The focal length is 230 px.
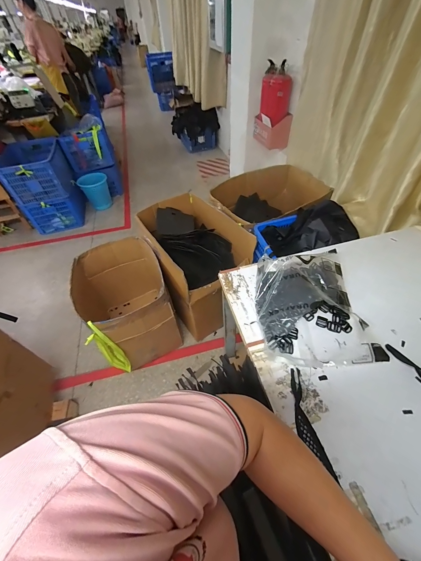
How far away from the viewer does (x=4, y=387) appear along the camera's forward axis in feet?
2.548

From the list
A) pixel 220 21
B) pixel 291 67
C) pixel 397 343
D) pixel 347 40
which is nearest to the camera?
pixel 397 343

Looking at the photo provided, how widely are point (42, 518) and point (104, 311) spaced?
4.872ft

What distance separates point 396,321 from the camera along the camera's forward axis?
23.72 inches

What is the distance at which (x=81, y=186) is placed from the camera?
214.1cm

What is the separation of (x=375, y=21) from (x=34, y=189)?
2220 mm

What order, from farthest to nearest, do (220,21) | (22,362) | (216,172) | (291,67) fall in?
(216,172), (220,21), (291,67), (22,362)

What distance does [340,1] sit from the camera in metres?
1.028

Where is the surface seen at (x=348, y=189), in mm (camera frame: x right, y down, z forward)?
(692, -456, 1167)

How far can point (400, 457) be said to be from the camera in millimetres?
429

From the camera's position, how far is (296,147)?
1.622m

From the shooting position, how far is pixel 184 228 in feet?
4.571

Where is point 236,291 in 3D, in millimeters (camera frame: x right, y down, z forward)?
(78, 34, 702)

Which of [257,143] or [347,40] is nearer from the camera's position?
[347,40]

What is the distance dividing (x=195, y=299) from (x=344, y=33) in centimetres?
133.4

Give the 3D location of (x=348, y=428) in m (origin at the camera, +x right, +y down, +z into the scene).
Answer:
(0.277, 0.296, 0.467)

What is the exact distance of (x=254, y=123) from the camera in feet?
5.681

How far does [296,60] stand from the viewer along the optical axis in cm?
134.0

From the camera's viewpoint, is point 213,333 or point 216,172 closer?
point 213,333

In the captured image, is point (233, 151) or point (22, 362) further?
point (233, 151)

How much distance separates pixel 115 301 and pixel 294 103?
1718 millimetres

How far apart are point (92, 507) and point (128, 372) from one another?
1.216m

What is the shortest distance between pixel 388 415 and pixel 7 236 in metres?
2.753
